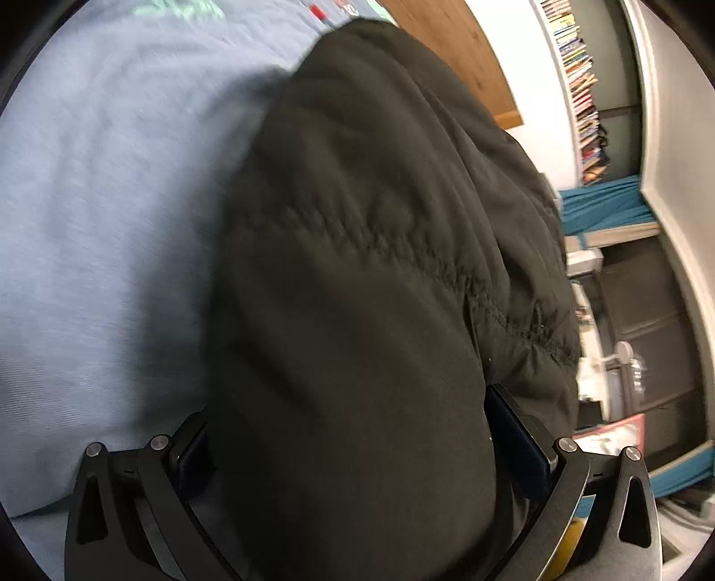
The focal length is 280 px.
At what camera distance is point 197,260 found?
0.09 metres

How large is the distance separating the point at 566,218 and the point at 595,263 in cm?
48.3

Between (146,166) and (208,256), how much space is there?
0.05 meters

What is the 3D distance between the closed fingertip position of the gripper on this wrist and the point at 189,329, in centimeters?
8.1

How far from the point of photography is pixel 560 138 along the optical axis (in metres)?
1.26

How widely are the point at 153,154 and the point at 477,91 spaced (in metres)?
1.71

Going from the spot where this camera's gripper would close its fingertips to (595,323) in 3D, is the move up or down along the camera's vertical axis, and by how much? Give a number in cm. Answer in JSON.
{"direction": "down", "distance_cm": 12.0}

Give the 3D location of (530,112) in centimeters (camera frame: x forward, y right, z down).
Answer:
(116.8, 106.5, -120.5)

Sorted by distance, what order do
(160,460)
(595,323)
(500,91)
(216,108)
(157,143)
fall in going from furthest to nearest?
(595,323), (500,91), (216,108), (157,143), (160,460)

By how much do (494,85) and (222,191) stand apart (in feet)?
5.66

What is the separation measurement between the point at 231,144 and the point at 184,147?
2.8 cm

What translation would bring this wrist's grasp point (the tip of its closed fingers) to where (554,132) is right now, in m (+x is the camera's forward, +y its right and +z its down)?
(1.110, 1.305, -1.192)

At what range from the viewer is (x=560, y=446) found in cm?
5.8

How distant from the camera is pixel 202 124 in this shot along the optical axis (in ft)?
0.31

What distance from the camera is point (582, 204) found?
5.181 feet

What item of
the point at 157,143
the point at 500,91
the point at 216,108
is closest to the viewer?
the point at 157,143

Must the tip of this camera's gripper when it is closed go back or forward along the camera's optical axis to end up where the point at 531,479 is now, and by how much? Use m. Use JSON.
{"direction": "back", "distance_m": 0.072}

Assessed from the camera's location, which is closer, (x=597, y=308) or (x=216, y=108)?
(x=216, y=108)

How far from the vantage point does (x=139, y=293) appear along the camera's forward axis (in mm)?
68

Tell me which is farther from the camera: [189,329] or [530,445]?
[189,329]

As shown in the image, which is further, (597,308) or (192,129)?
(597,308)

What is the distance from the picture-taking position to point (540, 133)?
1285 millimetres

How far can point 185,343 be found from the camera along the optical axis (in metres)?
0.08

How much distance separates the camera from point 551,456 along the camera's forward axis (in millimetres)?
55

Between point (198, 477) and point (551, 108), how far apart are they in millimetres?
2079

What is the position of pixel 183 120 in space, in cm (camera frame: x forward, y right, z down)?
(8.5, -8.2, -8.4)

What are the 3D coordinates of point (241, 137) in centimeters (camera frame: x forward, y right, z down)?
(11.5, -6.3, -8.7)
